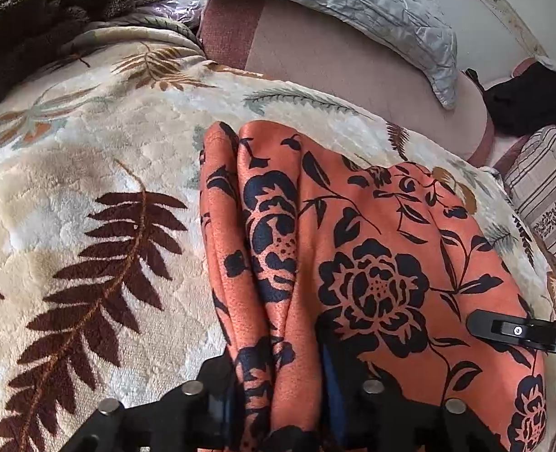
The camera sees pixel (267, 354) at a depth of 3.5 inches.
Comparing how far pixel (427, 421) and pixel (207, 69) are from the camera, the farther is pixel (207, 69).
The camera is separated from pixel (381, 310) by 4.7 inches.
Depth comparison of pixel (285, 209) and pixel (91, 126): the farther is pixel (91, 126).
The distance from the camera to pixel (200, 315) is 5.4 inches.
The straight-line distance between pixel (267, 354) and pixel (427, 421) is 2.3 inches.
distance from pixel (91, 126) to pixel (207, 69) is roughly 9.3 inches
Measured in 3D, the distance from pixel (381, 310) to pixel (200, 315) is 3.6 inches.
